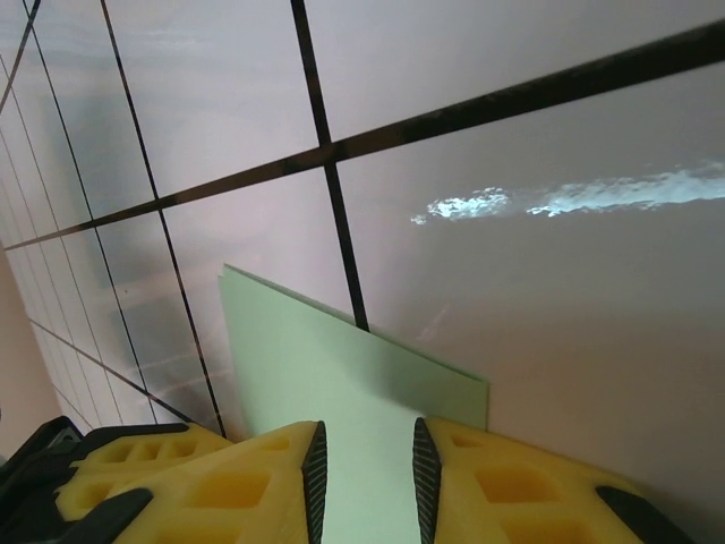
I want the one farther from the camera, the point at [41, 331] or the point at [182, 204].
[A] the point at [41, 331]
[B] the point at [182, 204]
A
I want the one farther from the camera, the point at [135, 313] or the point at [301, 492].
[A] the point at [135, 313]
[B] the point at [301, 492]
A
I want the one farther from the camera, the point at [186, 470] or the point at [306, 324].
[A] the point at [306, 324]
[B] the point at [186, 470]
A
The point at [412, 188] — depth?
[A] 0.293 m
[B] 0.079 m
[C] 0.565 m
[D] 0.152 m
B
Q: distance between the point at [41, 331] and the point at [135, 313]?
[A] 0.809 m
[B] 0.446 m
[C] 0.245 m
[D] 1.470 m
B
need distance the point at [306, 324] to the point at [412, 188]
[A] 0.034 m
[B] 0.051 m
B
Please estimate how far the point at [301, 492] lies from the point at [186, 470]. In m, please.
0.018 m
